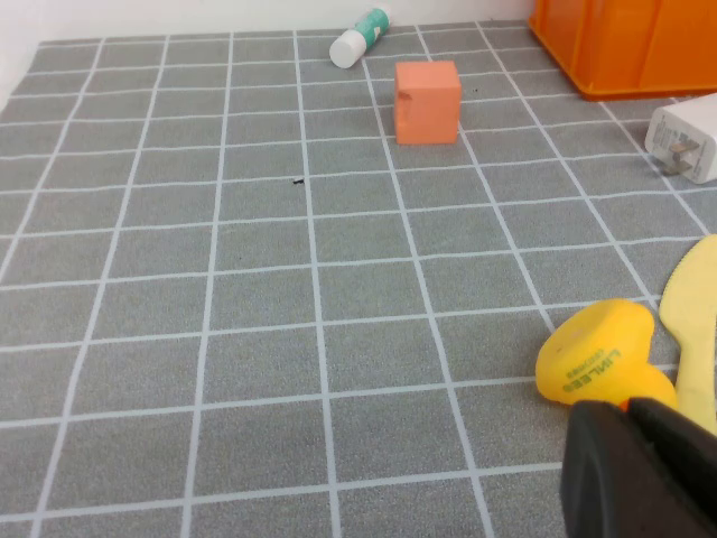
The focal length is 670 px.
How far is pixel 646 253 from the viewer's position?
328 mm

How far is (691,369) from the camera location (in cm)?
26.8

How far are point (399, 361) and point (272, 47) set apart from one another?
0.341 m

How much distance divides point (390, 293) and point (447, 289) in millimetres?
26

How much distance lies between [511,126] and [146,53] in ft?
0.939

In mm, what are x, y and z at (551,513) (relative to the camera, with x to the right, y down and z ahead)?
(65, 78, 224)

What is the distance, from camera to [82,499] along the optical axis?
23.2 centimetres

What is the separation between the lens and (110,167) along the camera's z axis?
39.8cm

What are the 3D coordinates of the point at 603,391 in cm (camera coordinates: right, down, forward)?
(8.5, 3.9, 23.4)

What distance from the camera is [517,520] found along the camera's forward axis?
223 millimetres

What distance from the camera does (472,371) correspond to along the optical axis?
0.893 feet

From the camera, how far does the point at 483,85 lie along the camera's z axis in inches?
18.58

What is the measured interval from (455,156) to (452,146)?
0.012m

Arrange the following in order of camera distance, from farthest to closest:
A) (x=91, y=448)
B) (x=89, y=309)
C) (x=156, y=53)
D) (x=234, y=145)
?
1. (x=156, y=53)
2. (x=234, y=145)
3. (x=89, y=309)
4. (x=91, y=448)

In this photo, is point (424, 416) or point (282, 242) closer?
point (424, 416)

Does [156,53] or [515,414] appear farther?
[156,53]

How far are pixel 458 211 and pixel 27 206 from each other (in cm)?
23.1

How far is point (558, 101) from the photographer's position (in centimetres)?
45.2

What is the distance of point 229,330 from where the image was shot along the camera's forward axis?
292mm

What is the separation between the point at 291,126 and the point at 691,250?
0.243m

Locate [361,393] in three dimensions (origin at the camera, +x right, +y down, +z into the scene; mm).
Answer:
(3, 46, 264)

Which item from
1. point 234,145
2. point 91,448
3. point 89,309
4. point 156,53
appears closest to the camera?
point 91,448

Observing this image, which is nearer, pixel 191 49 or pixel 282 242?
pixel 282 242
